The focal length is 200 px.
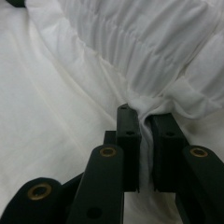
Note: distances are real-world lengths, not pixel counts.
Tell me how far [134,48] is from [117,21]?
14 mm

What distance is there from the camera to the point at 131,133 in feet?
0.252

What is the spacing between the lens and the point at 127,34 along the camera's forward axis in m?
0.089

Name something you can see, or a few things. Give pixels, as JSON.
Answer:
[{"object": "garment", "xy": [157, 51]}]

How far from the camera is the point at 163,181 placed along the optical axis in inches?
2.93

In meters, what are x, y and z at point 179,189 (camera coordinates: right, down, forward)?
(0.024, 0.028, 0.072)

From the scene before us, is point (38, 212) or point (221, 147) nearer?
point (38, 212)

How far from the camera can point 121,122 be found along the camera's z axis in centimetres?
8.3

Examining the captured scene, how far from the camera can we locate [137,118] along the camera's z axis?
8.8 cm

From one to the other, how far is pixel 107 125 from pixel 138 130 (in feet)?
0.140

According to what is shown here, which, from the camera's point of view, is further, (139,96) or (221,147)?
(221,147)

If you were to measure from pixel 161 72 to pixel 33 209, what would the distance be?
0.068 meters

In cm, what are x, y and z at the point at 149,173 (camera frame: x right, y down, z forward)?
(1.6, 2.5, 8.3)

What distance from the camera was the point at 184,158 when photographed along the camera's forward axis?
0.065 metres

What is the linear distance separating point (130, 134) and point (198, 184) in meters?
0.030

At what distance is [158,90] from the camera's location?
0.090 meters

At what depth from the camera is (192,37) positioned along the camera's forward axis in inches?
2.97

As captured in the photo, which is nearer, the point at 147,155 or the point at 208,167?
the point at 208,167
